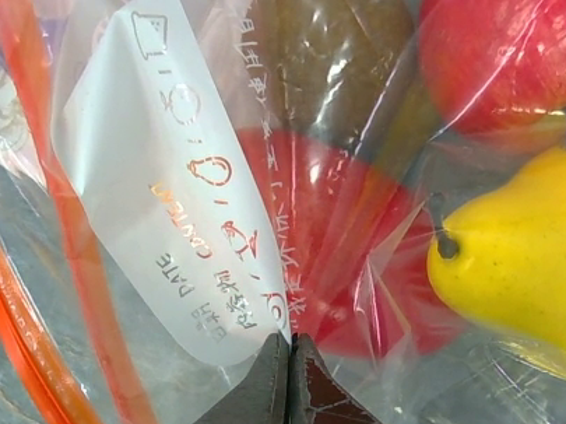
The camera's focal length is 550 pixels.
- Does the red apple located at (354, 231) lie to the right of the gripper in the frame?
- yes
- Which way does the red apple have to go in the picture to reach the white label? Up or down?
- up
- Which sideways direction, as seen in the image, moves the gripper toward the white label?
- left
